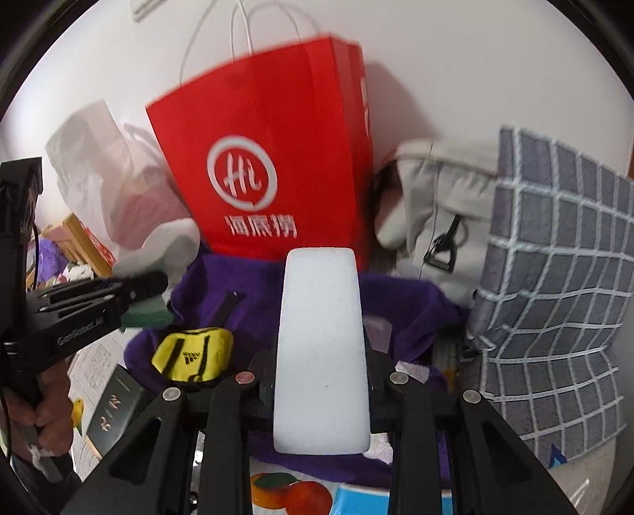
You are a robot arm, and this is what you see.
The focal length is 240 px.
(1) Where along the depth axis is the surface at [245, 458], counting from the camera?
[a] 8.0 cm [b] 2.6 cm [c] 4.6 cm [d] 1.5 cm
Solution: [c]
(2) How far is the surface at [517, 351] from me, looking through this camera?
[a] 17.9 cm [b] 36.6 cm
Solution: [a]
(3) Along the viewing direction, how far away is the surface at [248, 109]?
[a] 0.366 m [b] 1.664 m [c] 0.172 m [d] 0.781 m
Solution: [c]
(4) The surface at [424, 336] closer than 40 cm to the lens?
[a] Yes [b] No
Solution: [a]
